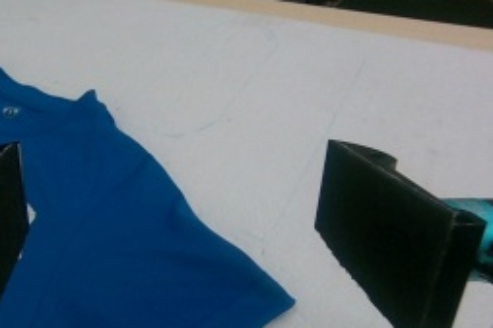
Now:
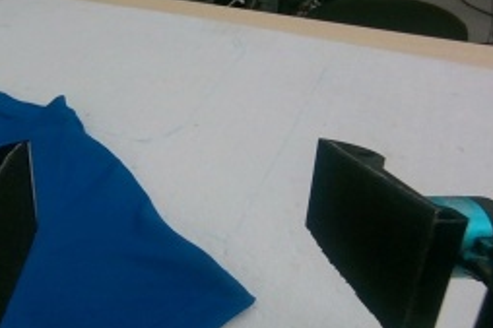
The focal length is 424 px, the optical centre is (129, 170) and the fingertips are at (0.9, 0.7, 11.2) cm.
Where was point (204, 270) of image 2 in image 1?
[241, 271]
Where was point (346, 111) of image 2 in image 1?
[388, 106]
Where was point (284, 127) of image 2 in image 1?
[321, 122]
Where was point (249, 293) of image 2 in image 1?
[289, 294]
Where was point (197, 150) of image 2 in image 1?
[231, 146]
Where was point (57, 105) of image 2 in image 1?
[87, 100]
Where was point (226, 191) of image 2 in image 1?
[262, 188]
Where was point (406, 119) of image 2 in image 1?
[453, 115]
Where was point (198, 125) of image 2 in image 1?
[232, 120]
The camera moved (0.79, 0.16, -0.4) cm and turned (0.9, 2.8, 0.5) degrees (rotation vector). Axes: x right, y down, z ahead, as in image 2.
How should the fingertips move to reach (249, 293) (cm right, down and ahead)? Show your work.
In image 1: (289, 294)
Lens distortion: small
Without the rotation = (289, 294) rotated by (-0.9, -2.8, -0.5) degrees = (268, 298)
Disparity in x = 268 - 249 = 19 px
Pixels from centre = 268 - 129 = 139 px
Depth = (focal length · move right - pixels from centre · move ahead) / disparity = (424 · 0.79 - 139 · (-0.4)) / 19 = (334.96 - (-55.6)) / 19 = 390.56 / 19 = 20.6 cm
Right of the camera = (x - centre x) · depth / focal length = (249 - 129) · 20.6 / 424 = 5.8 cm
Down from the camera = (y - centre y) · depth / focal length = (293 - 170) · 20.6 / 424 = 6.0 cm
From the fingertips = (right, down, depth) - fingertips = (5.8, 6.0, 20.6) - (0.9, 0.7, 11.2) = (4.9, 5.3, 9.4) cm
If I closed now, would that point be between the fingertips? no
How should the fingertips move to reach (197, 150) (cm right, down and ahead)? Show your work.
In image 1: (231, 146)
Lens distortion: small, but there's too little parallax to triangulate reliably
Depth ≈ 29.2 cm
Right of the camera = (x - centre x) · depth / focal length = (197 - 129) · 29.2 / 424 = 4.7 cm
Down from the camera = (y - centre y) · depth / focal length = (150 - 170) · 29.2 / 424 = -1.4 cm
From the fingertips = (right, down, depth) - fingertips = (4.7, -1.4, 29.2) - (0.9, 0.7, 11.2) = (3.8, -2.1, 18.0) cm
If I closed now, would that point be between the fingertips? no
